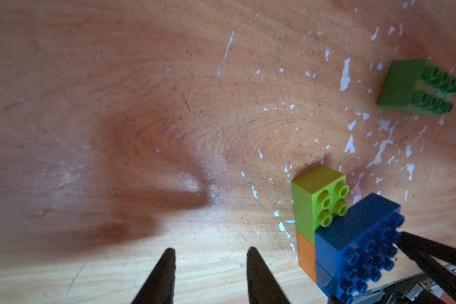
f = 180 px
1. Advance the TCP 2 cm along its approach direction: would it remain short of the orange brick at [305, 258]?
Yes.
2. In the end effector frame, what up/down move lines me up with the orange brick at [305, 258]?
Down: 6.4 cm.
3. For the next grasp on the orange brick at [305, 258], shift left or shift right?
Right.
